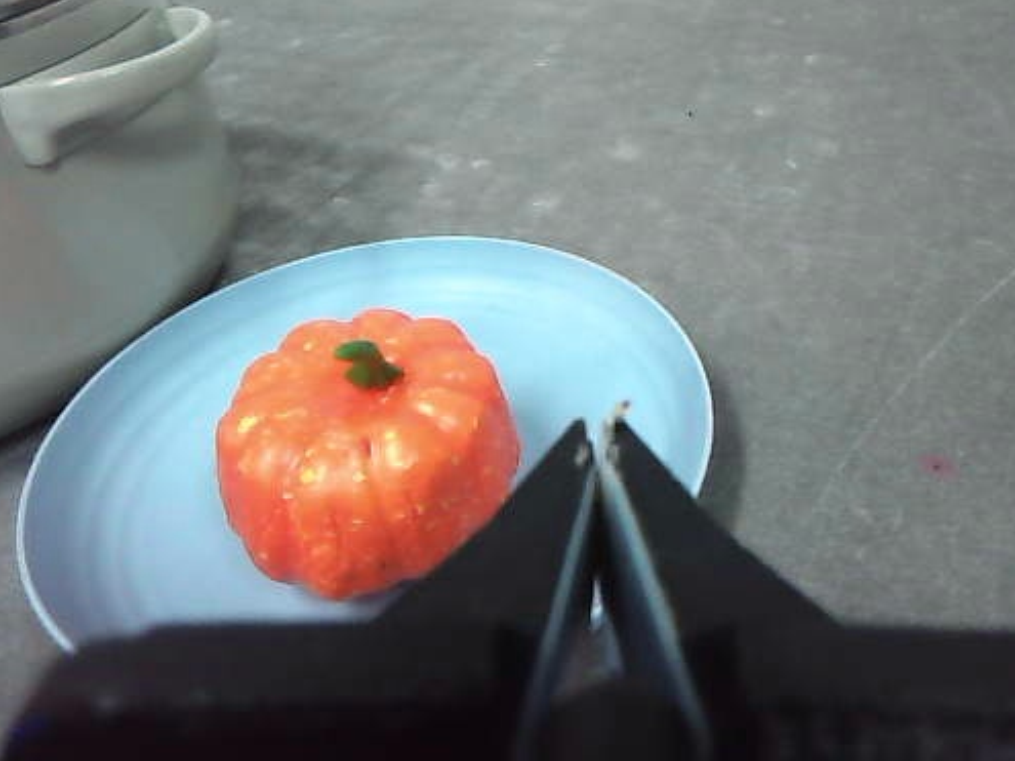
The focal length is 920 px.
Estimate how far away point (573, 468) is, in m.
0.11
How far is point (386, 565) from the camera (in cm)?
22.6
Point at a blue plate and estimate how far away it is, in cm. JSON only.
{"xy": [132, 474], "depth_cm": 28.5}
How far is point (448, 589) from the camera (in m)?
0.08
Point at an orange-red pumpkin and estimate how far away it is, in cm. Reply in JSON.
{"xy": [363, 450], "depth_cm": 22.6}
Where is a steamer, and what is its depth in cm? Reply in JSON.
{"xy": [50, 249], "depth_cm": 28.1}
